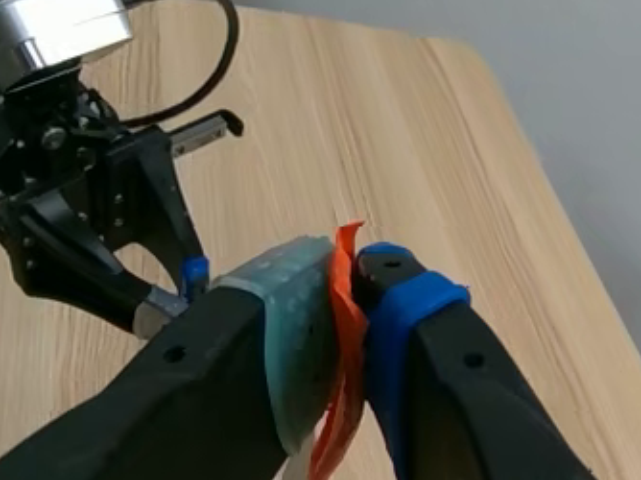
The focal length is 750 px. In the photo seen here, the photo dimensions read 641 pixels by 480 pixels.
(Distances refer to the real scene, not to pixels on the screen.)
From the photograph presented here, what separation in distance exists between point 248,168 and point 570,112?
25.58 inches

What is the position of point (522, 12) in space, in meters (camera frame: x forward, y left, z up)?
(1.110, -0.305, 0.344)

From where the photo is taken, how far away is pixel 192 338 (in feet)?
0.303

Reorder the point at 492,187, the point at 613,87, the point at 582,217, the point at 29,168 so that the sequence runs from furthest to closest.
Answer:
the point at 582,217, the point at 613,87, the point at 492,187, the point at 29,168

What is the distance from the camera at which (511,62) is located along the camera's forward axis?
1.161 m

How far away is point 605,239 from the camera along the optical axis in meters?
1.209

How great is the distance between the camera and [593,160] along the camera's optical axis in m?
1.156

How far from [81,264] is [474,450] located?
245 mm

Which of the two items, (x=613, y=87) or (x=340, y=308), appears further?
(x=613, y=87)

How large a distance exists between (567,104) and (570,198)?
16.6 cm

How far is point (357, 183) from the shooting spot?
718mm

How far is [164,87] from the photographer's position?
0.741 metres

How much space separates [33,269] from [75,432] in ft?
0.829

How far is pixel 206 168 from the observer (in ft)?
2.239

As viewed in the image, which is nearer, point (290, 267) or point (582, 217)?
point (290, 267)

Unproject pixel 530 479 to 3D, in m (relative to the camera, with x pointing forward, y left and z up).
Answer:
(0.067, -0.019, -0.022)

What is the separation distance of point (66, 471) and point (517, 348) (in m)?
0.588

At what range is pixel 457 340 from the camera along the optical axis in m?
0.093

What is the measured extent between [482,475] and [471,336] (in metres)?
0.027

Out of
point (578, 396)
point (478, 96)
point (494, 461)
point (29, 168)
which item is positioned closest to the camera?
point (494, 461)

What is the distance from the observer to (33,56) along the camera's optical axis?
25.6 centimetres

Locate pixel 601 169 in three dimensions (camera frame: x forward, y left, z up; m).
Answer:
(1.153, -0.446, 0.112)

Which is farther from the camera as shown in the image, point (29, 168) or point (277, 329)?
point (29, 168)
